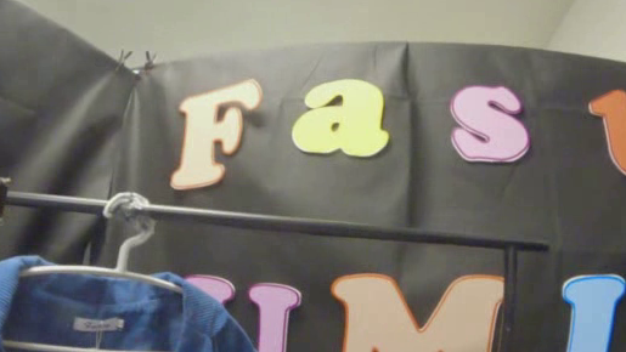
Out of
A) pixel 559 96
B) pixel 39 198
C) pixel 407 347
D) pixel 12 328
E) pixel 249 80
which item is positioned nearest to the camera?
pixel 12 328

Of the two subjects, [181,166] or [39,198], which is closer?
[39,198]

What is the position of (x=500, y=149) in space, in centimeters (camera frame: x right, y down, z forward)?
(44.0, -8.1, 83.9)

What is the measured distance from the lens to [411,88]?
988mm

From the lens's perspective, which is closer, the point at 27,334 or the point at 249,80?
the point at 27,334

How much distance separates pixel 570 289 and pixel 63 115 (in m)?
1.339

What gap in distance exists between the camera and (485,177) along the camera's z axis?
0.813m

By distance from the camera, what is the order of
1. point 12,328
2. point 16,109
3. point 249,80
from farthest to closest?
point 249,80 > point 16,109 > point 12,328

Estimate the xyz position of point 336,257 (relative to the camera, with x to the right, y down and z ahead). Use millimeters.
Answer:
(50, 191, 786)

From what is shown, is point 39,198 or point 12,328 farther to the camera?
point 39,198

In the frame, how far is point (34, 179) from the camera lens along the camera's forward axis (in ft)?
2.584

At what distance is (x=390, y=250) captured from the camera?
768 millimetres

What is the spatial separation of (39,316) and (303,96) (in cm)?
89.1

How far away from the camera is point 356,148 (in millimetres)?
918

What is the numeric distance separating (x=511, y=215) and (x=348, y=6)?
124.3 centimetres

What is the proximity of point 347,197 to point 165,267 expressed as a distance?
18.75 inches

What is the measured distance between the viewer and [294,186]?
2.955 ft

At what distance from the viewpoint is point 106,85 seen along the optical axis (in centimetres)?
114.1

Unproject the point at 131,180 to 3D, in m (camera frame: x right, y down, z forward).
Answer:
(-0.521, 0.003, 1.040)

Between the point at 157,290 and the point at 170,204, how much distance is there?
608 millimetres

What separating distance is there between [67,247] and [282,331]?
60.2cm

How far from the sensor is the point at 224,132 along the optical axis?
103.2 cm

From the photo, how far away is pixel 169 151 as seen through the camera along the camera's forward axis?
105.2 centimetres
